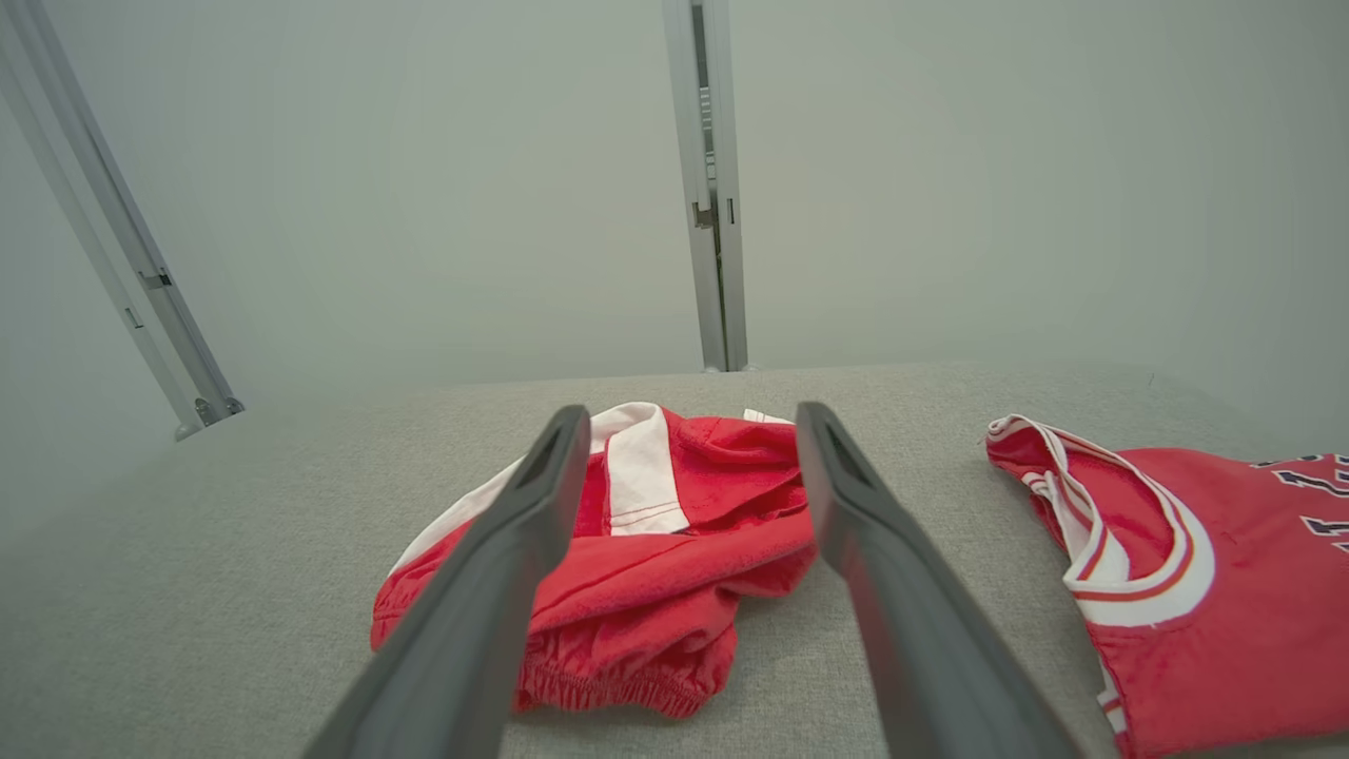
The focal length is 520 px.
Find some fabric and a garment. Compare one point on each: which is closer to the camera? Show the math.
Fabric: at (190, 588), depth ≈ 32.8 cm
Garment: at (690, 539), depth ≈ 24.2 cm
Compare the depths: 24.2 < 32.8
Answer: garment
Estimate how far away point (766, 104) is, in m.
0.674
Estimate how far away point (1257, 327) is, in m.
0.677
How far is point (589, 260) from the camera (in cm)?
80.2
